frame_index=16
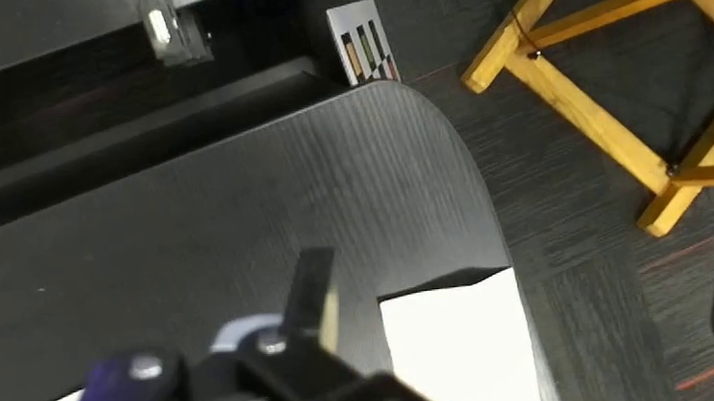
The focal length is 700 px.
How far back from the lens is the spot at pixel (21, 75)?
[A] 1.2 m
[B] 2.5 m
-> A
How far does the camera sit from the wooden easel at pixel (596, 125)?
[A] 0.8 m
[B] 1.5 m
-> B
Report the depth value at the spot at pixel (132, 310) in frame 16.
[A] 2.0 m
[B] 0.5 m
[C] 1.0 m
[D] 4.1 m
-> B
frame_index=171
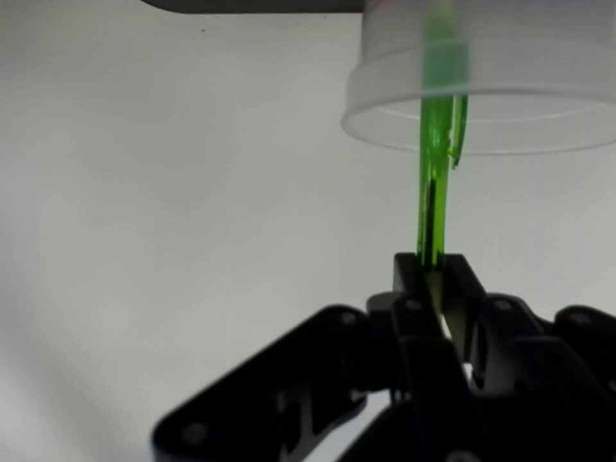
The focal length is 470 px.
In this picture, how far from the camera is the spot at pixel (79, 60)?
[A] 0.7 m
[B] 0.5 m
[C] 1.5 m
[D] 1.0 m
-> B
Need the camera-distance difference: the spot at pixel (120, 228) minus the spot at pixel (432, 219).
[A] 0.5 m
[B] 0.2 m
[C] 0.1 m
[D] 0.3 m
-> D
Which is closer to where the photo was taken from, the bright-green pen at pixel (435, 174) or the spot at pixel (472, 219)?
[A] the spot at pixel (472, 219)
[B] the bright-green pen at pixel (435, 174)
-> B
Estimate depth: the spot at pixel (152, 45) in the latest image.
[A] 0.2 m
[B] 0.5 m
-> B
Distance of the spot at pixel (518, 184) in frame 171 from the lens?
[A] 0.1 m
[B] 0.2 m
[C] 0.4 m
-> C
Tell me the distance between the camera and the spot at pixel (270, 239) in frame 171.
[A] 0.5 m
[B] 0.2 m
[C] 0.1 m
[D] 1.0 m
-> A
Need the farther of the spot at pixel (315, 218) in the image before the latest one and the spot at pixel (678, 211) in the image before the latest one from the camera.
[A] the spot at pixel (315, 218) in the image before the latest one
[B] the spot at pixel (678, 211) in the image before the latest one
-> B
